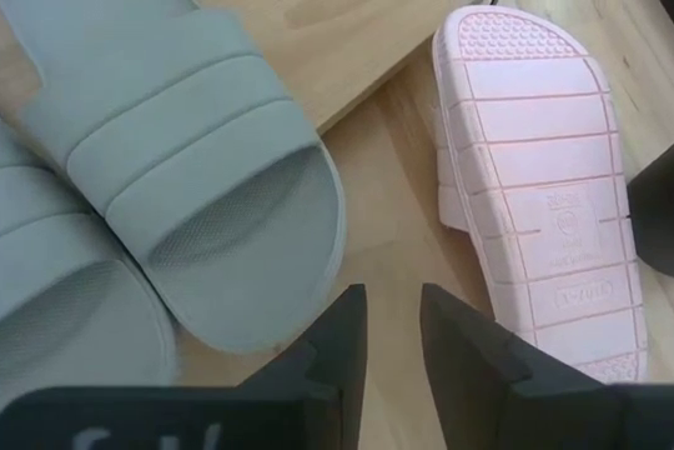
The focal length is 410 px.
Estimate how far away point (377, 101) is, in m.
0.291
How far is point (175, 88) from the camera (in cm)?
16.2
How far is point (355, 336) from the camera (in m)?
0.075
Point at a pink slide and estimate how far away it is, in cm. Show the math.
Location: (531, 175)
Edge pixels: (439, 210), (624, 183)
Span in pixels = √((624 - 439)² + (210 - 183)²) = 187 px
Actual span ≈ 10.5 cm
Distance from the camera = focal length × actual span / span in pixels = 410 × 10.5 / 187 = 23.0 cm
